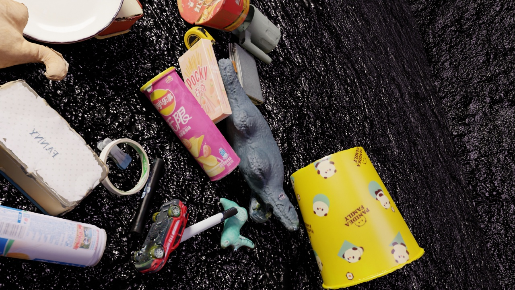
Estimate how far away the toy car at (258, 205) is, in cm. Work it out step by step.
Edge pixels: (251, 195), (270, 216)
Physical size ≈ 5.9 cm
Size in pixels = sqrt((270 - 251)^2 + (216 - 195)^2) = 28 px
Focal length ≈ 370 px
Depth = focal length * physical size / size in pixels = 370 * 5.9 / 28 = 78.0 cm
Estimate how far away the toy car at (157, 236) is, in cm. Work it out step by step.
Edge pixels: (180, 200), (143, 273)
Physical size ≈ 12.4 cm
Size in pixels = sqrt((180 - 143)^2 + (273 - 200)^2) = 82 px
Depth = focal length * physical size / size in pixels = 370 * 12.4 / 82 = 56.0 cm
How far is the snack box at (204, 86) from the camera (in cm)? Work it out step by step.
Edge pixels: (192, 45), (216, 123)
Physical size ≈ 15.9 cm
Size in pixels = sqrt((216 - 192)^2 + (123 - 45)^2) = 82 px
Depth = focal length * physical size / size in pixels = 370 * 15.9 / 82 = 71.7 cm
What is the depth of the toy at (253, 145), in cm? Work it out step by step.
Edge pixels: (223, 58), (268, 219)
Physical size ≈ 33.4 cm
Size in pixels = sqrt((268 - 223)^2 + (219 - 58)^2) = 167 px
Depth = focal length * physical size / size in pixels = 370 * 33.4 / 167 = 74.0 cm
